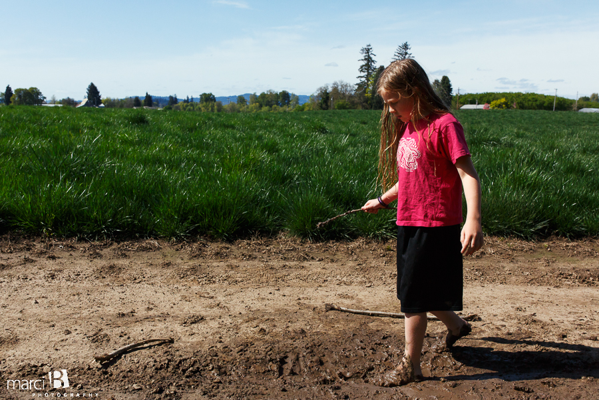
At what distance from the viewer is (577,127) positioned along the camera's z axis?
74.5 feet

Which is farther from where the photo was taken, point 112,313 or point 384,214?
point 384,214

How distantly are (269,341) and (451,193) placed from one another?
1217 mm

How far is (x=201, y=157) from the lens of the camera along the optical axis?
18.7ft

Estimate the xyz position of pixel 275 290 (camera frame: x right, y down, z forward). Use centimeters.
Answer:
(-17, 63, 293)

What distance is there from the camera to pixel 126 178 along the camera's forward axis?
439cm

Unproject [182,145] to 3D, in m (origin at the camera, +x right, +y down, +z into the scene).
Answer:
(-1.90, -0.88, 6.77)

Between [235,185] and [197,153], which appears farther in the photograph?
[197,153]

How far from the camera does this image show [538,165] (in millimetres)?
5926

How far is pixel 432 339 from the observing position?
7.70ft

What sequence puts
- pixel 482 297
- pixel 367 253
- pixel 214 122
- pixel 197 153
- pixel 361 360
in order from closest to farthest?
pixel 361 360 → pixel 482 297 → pixel 367 253 → pixel 197 153 → pixel 214 122

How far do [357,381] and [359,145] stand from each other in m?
5.60

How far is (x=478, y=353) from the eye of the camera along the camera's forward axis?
2.24 meters

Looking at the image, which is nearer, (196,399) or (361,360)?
(196,399)

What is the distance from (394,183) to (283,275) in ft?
4.08

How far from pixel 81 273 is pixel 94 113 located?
439 inches

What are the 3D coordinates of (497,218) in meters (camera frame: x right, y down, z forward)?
(1.99, 0.18, 4.19)

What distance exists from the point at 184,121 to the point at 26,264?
7828mm

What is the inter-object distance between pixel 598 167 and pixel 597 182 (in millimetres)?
968

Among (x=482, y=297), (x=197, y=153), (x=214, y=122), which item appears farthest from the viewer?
(x=214, y=122)

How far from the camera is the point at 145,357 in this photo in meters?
2.09

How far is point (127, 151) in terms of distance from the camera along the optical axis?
573cm

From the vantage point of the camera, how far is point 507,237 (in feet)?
13.6
